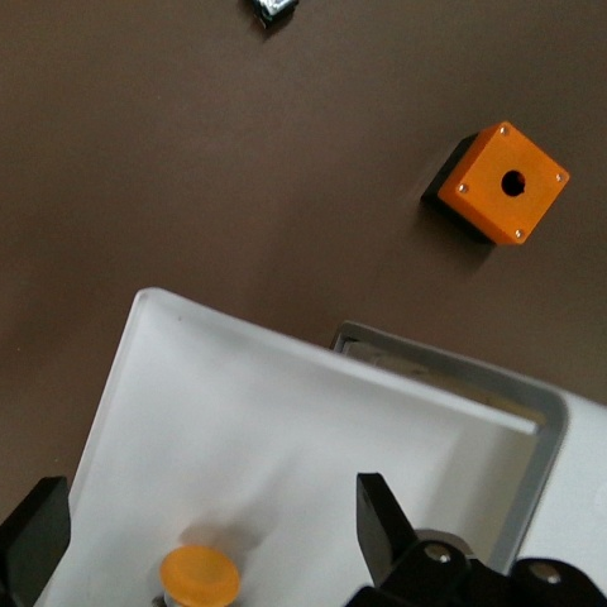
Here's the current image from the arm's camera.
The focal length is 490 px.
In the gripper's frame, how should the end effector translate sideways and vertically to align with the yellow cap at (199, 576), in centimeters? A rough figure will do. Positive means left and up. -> 1, -8
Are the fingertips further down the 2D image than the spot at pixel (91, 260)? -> yes
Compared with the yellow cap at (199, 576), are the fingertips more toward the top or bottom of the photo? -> top
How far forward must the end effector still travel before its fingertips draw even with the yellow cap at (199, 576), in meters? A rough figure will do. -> 0.07
